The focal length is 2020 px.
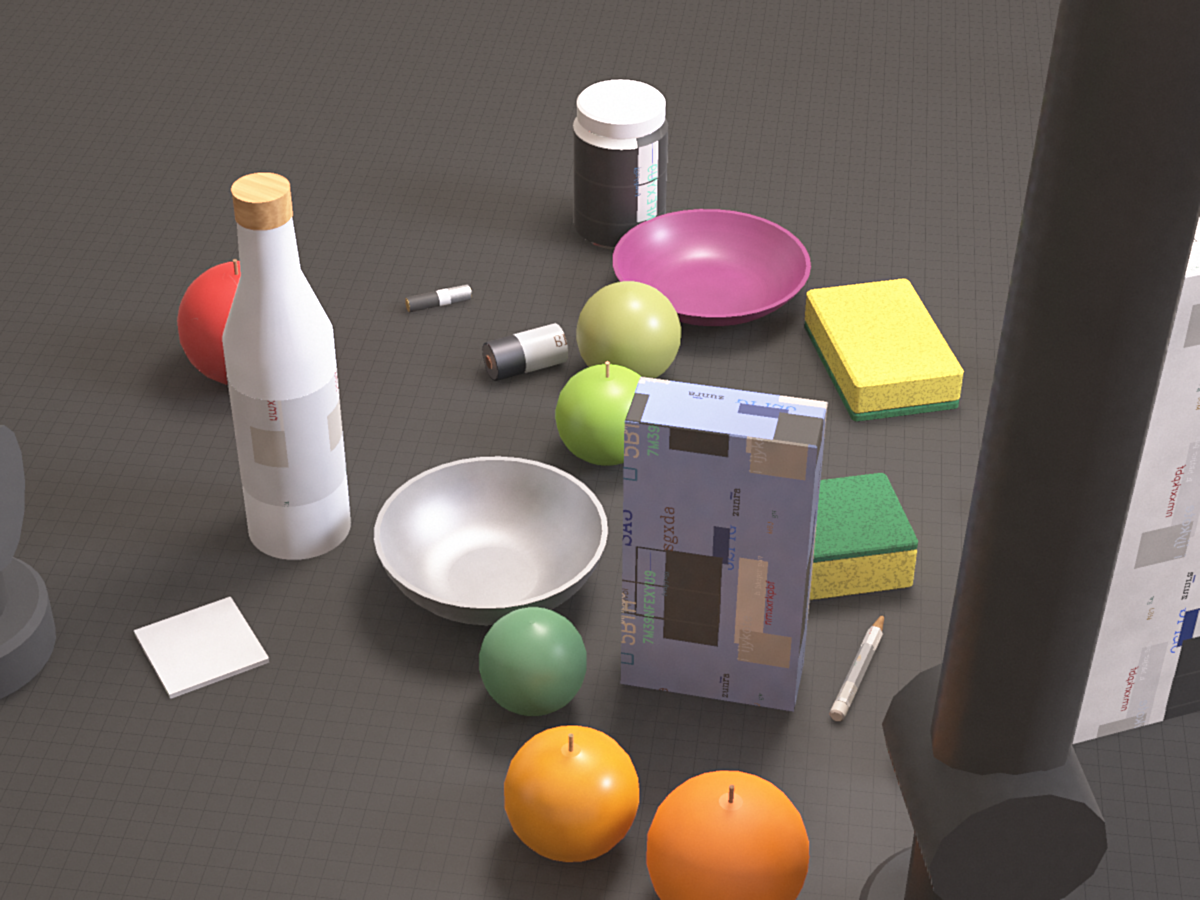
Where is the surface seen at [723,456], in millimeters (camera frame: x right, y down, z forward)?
(60, 3, 979)

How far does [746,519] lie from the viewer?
1000 millimetres

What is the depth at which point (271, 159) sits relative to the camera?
153.0 cm

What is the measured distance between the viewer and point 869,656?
109.9cm

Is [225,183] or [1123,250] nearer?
[1123,250]

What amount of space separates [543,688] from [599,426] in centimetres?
21.5

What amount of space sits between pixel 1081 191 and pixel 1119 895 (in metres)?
0.447

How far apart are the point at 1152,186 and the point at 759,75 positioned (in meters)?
1.011

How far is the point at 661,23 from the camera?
171.1 cm

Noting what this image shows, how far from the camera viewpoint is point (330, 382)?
1115mm

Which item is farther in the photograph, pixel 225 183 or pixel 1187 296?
pixel 225 183

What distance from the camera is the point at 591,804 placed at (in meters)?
0.957

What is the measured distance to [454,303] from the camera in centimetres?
137.8

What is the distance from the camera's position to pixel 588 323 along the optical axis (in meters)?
1.271

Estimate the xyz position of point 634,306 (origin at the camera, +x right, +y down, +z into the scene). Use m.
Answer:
(0.022, -0.090, 1.262)

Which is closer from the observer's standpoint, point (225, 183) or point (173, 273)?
point (173, 273)

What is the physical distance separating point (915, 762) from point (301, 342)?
419mm

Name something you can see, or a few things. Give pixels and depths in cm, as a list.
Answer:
- tile (201, 647): 110.7 cm
- bottle (283, 385): 109.3 cm
